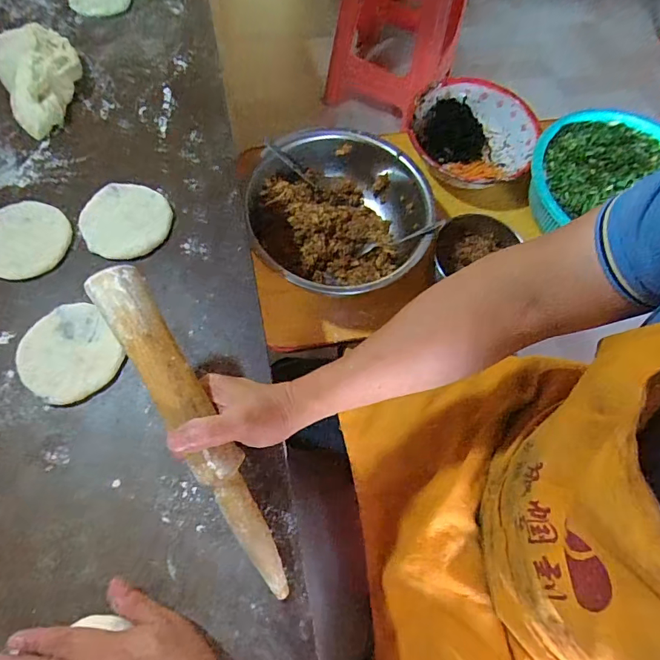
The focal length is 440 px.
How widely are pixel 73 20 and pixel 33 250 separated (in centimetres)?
42.6

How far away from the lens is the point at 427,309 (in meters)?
0.385

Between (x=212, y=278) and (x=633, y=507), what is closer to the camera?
(x=633, y=507)

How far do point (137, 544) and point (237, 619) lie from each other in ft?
0.363

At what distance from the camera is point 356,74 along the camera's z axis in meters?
1.390

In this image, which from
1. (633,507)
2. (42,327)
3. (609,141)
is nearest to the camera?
(633,507)

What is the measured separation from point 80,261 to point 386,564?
0.513 meters

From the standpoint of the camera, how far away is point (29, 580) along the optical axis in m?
0.380

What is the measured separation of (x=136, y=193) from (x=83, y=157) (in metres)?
0.106

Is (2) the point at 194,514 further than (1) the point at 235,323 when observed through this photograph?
No

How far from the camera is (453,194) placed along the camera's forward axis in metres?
0.785

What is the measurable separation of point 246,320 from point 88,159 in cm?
31.0

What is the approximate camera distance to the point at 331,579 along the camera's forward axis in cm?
65.7

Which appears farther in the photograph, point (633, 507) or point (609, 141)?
point (609, 141)

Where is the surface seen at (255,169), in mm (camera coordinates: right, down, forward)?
(-115, -249, 688)

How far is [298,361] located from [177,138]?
1.165ft

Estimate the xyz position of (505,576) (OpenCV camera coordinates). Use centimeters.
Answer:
(17.3, 24.3, 43.8)

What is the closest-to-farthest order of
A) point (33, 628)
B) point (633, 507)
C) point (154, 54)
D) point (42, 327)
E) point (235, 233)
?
1. point (633, 507)
2. point (33, 628)
3. point (42, 327)
4. point (235, 233)
5. point (154, 54)

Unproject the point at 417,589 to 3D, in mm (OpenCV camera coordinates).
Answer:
(100, 297, 508)

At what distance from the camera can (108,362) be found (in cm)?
45.0

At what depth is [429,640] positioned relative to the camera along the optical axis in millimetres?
493

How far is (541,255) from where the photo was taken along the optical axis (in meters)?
0.344

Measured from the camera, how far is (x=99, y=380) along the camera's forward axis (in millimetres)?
445
